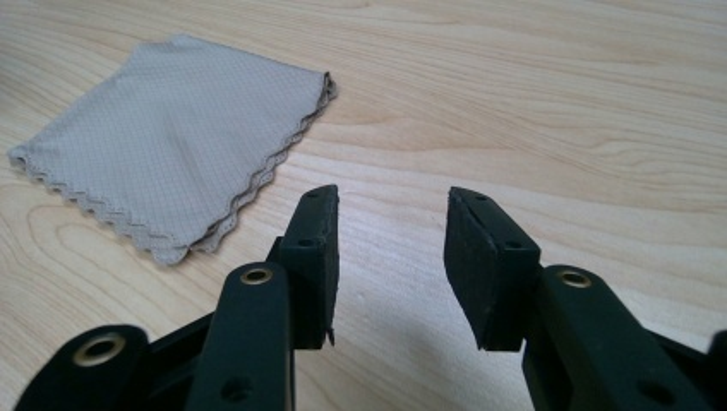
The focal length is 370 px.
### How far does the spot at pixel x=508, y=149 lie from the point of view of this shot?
around 17.5 cm

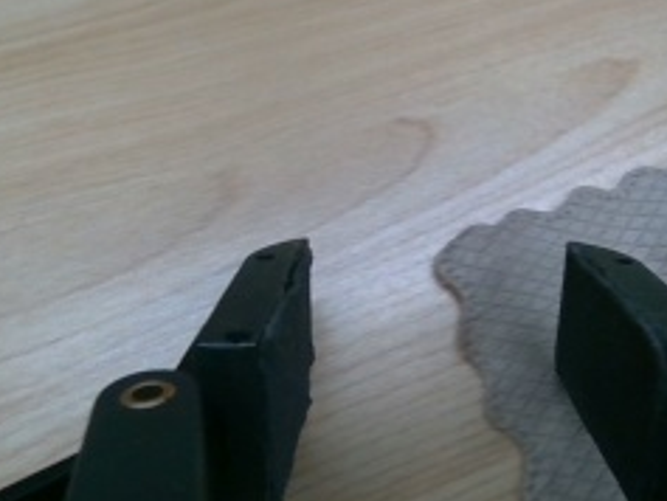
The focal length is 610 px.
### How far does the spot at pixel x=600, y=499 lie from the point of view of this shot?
around 10.0 cm

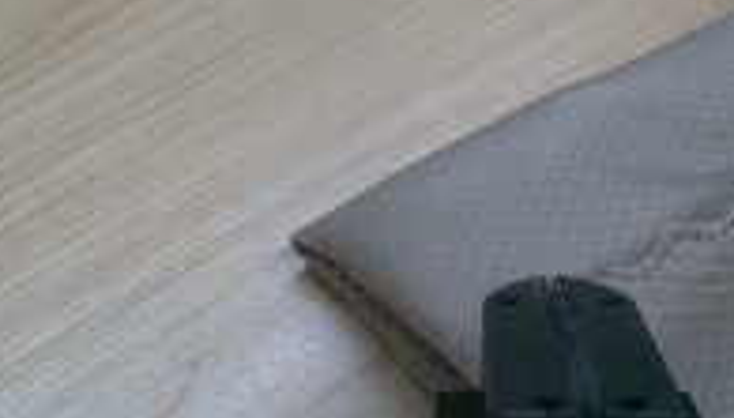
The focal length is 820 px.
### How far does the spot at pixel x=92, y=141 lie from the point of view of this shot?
around 17.1 cm

